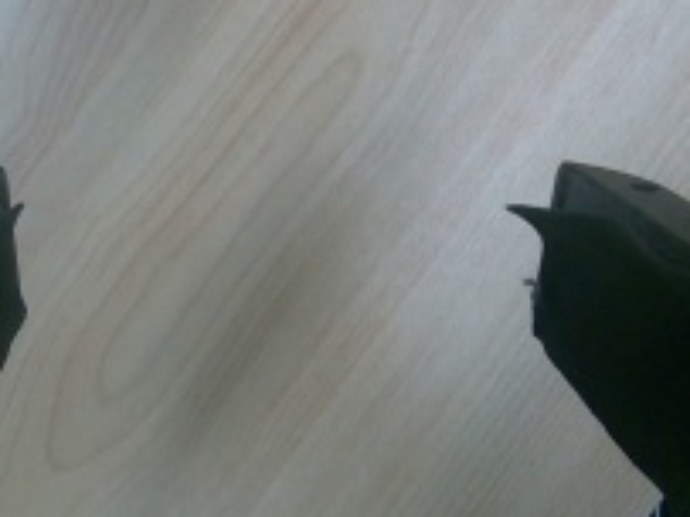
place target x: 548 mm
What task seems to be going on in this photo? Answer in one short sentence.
No clear task is visible; the open gripper is just over a bare surface.
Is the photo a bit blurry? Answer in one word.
Yes
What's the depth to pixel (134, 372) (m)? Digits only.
0.178
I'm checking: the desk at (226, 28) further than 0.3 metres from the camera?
No
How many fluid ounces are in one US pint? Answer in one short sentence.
One US pint is 16 US fluid ounces.
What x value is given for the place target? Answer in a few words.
548 mm
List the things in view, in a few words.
wood-grain surface, two dark gripper fingers
